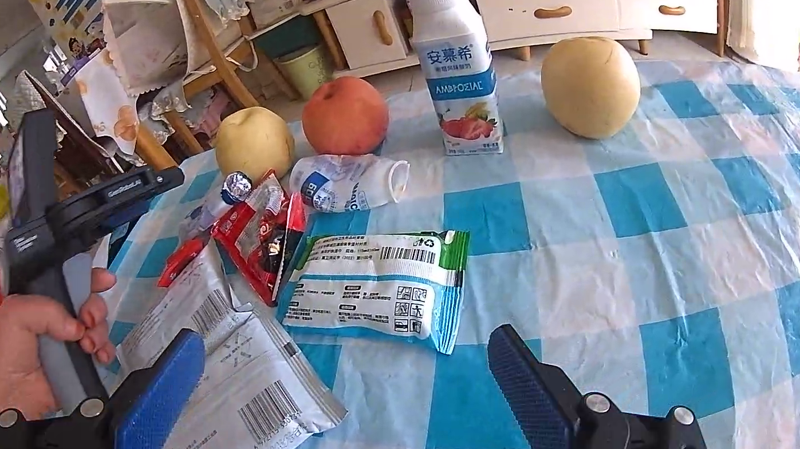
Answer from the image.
Q: Quick check: width of the red apple at column 345, row 118?
A: That'd be about 76 mm.
Q: Guess how far the blue-checked cloth at column 644, row 258 is from the lens.
A: 149 mm from the camera.
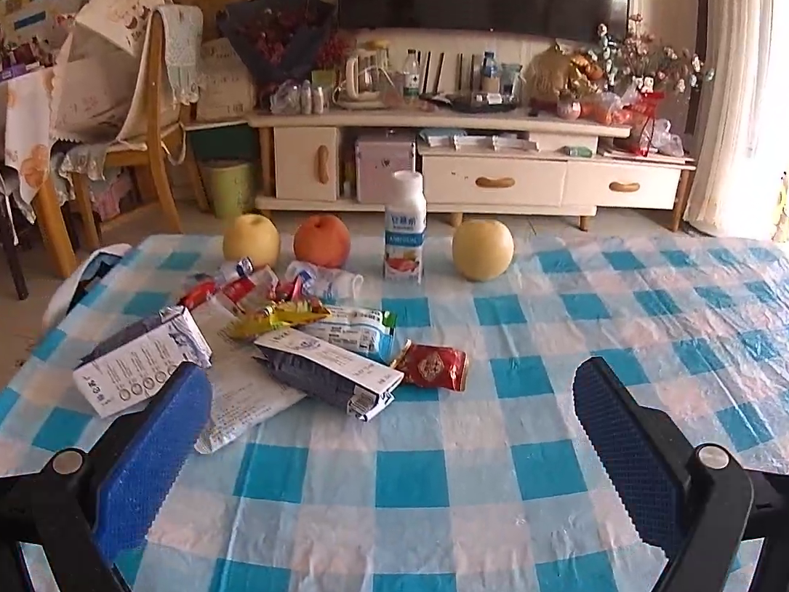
Q: Quick check: width of the round orange-red apple at column 321, row 239?
A: That'd be about 75 mm.
Q: Guess how far the round orange-red apple at column 321, row 239 is from the lens.
A: 579 mm from the camera.
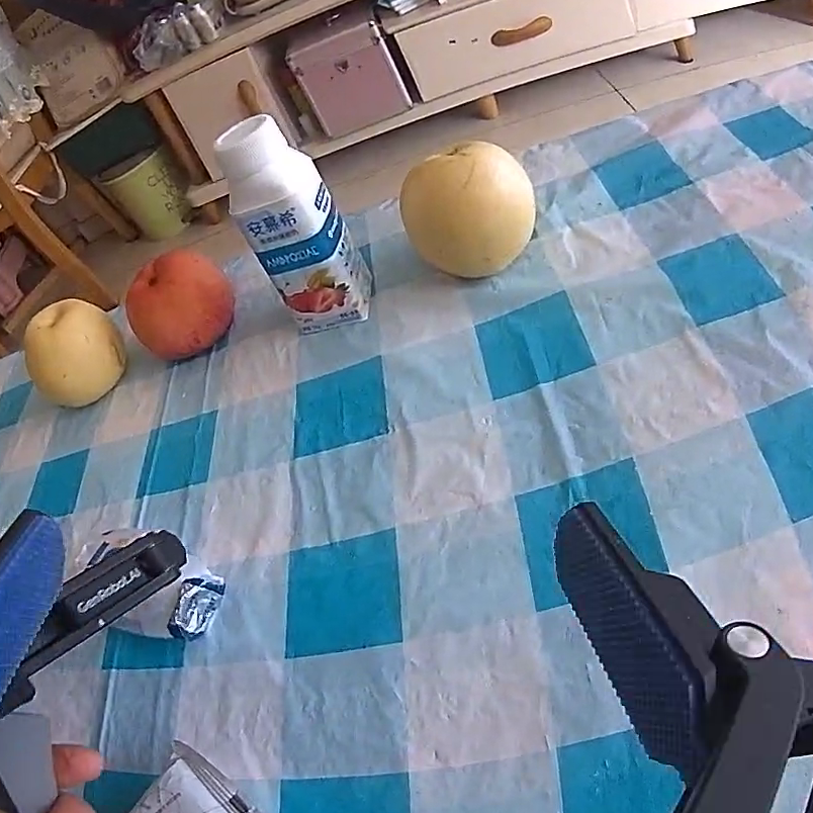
Q: Guess how far the red apple at column 178, row 304 is from the lens.
A: 418 mm from the camera.
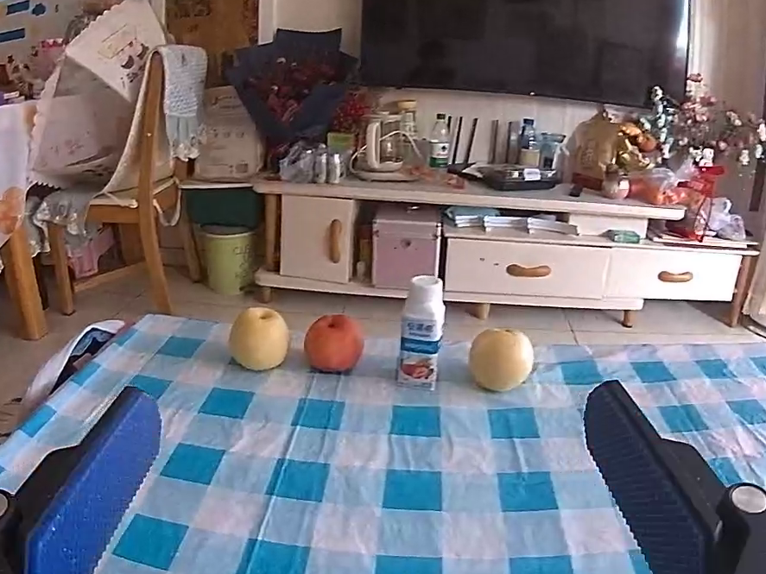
Q: Guess how far the small white bottle at column 423, row 316 is from the lens.
A: 618 mm from the camera.
